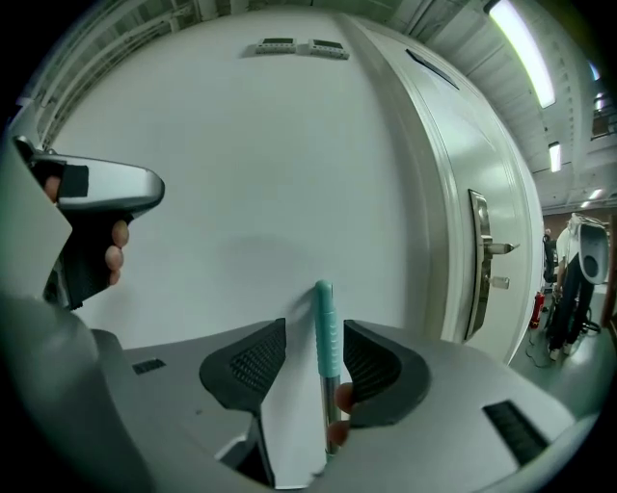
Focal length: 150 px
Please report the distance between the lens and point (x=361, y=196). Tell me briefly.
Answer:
I'd say 16.4 cm.
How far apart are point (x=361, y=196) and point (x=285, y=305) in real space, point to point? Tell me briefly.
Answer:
That's roughly 15.0 cm.
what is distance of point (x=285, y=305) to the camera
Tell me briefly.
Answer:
Point (x=285, y=305) sits about 14.6 cm away.
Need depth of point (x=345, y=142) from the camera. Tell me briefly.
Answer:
That's 16.5 cm.
